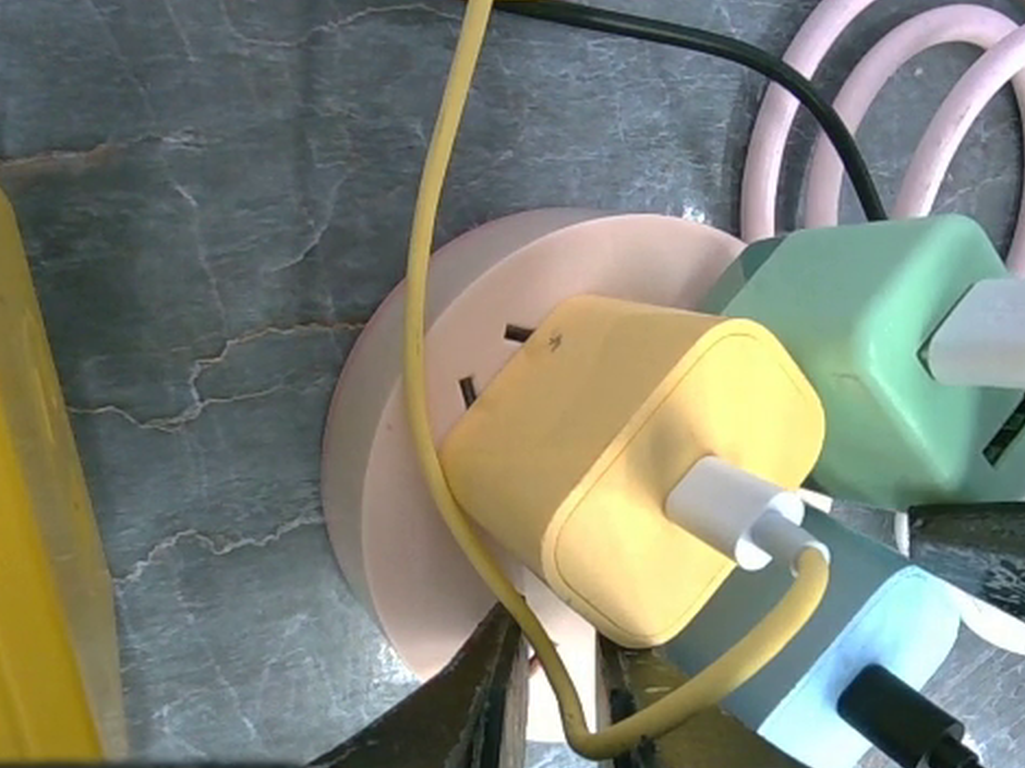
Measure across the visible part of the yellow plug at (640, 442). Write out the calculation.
Actual span ≈ 4.0 cm
Edge pixels: (532, 569), (745, 321)
Span in the image = √((745 − 532)² + (569 − 321)²) = 327 px
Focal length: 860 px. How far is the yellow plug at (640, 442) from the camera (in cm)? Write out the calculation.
Distance from the camera = focal length × actual span ÷ span in the image = 860 × 4.0 ÷ 327 = 10.5 cm
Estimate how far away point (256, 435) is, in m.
0.151
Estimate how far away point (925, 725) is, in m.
0.123
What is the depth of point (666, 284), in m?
0.146
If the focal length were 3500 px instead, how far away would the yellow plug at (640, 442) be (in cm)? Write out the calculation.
Distance from the camera = focal length × actual span ÷ span in the image = 3500 × 4.0 ÷ 327 = 42.8 cm
